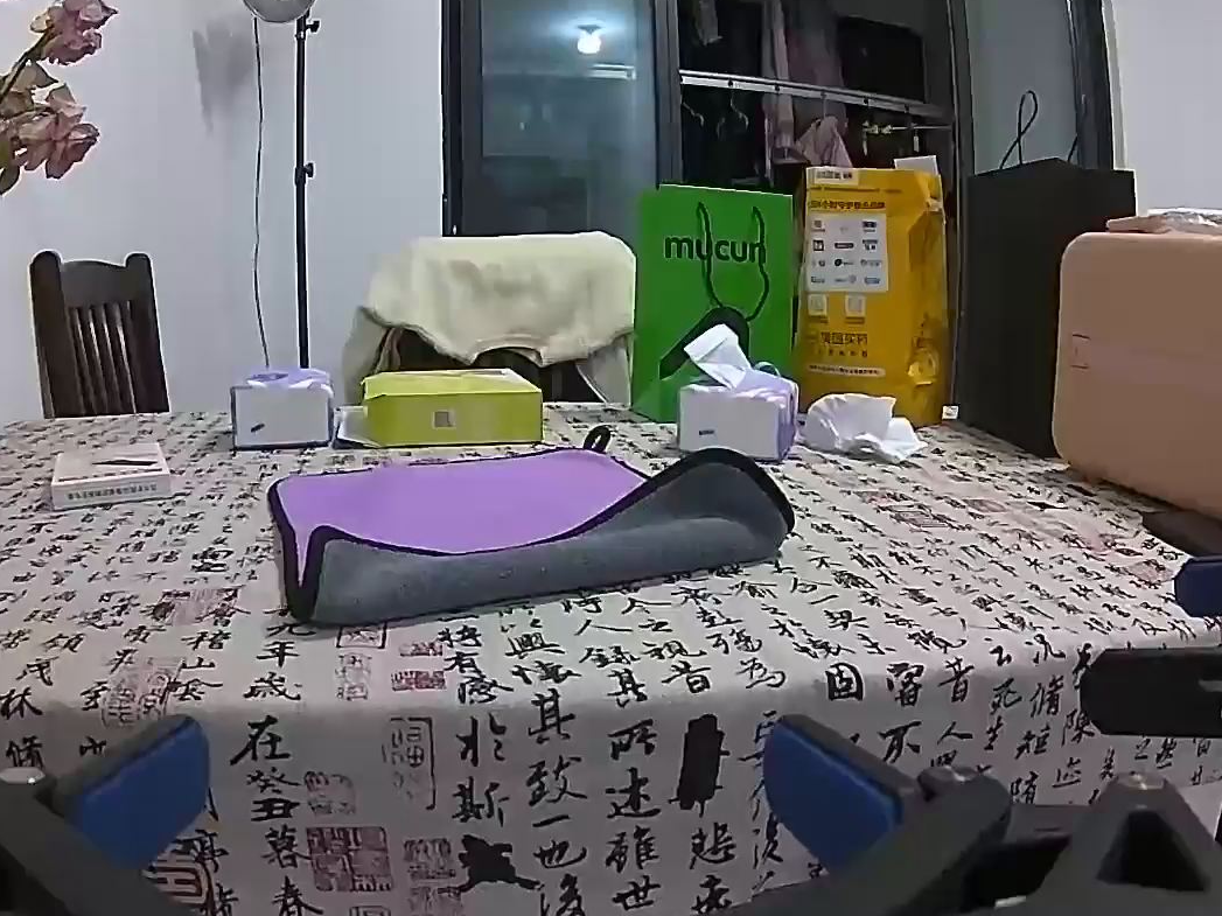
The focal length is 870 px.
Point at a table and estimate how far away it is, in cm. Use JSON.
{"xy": [28, 665], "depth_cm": 35.8}
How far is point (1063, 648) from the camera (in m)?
0.359
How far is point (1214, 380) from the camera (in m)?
0.499
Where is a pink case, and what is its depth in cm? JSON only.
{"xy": [1207, 373], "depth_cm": 50.8}
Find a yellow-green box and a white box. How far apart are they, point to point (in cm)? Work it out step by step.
Yellow-green box: at (454, 405), depth ≈ 83.5 cm
White box: at (110, 475), depth ≈ 63.6 cm
Gap across the image ≈ 27.2 cm
Depth gap = 83.5 - 63.6 = 19.9 cm
Total distance = sqrt(gap across the image^2 + depth gap^2) = sqrt(27.2^2 + 19.9^2) = 33.7 cm
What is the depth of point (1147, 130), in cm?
229.2
